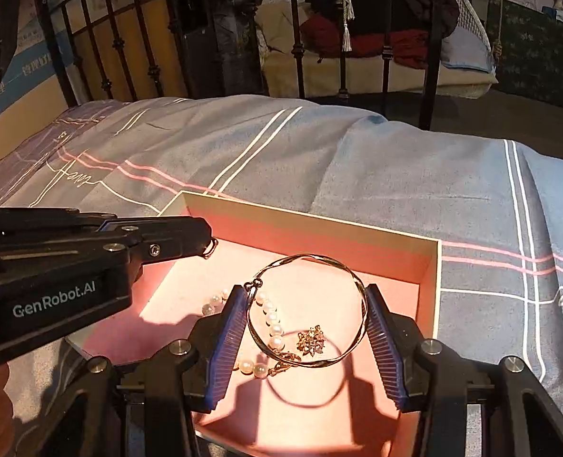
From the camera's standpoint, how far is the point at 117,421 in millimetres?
58

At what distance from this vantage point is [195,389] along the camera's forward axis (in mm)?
68

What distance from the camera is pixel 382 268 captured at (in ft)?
0.660

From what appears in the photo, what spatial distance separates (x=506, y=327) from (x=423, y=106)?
0.690 meters

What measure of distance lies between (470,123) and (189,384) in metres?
1.677

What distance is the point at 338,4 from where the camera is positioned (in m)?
0.528

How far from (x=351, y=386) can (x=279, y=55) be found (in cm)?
130.6

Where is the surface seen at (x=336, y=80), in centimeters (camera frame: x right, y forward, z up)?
(21.7, 106.8, 60.3)

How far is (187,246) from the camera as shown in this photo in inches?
5.17

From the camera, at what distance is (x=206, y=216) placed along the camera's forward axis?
0.779 ft

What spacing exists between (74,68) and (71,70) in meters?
0.023

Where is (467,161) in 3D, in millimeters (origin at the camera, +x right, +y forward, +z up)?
(208, 276, 75)

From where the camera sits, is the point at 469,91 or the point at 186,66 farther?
the point at 469,91

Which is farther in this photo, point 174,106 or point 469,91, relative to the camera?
point 469,91

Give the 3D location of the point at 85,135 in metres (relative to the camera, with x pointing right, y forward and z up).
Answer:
(-0.384, 0.457, 0.174)

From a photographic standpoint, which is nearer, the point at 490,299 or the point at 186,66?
the point at 490,299

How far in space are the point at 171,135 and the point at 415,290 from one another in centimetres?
35.7

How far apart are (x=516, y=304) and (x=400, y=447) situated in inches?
5.54

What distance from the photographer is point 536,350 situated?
0.444ft

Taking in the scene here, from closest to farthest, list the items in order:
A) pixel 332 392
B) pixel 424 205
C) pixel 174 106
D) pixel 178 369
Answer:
pixel 178 369 → pixel 332 392 → pixel 424 205 → pixel 174 106

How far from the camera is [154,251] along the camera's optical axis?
109 millimetres

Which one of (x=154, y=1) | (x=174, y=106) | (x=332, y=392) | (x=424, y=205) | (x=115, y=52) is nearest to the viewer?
(x=332, y=392)

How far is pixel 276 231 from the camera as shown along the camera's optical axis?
0.217 meters
